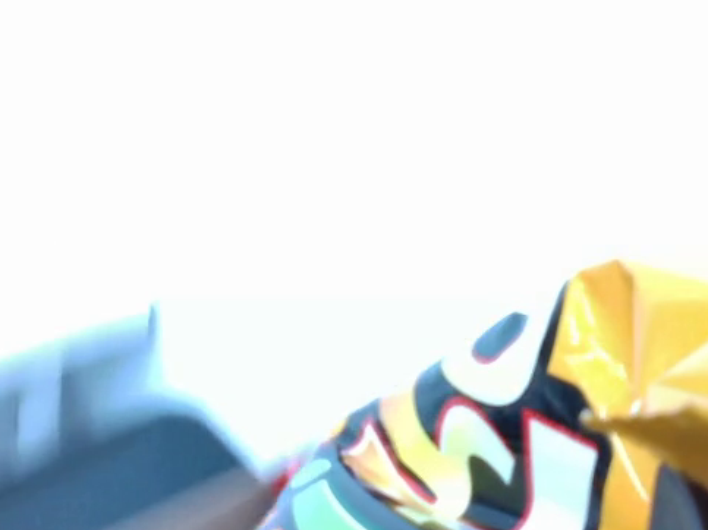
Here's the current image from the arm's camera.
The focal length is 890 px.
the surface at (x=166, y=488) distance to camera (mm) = 644
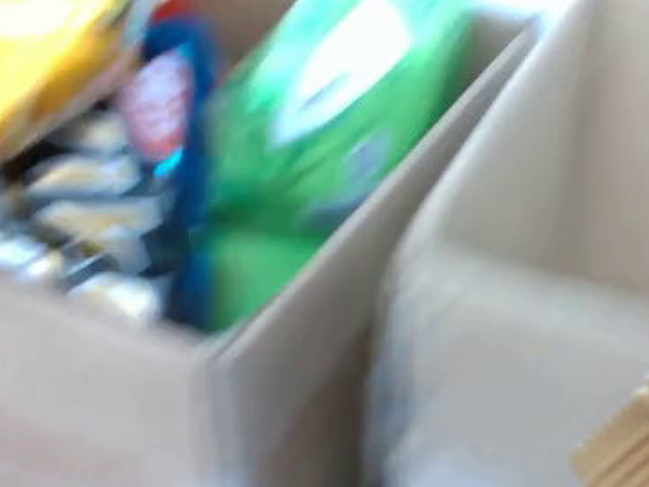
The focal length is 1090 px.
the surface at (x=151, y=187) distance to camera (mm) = 393
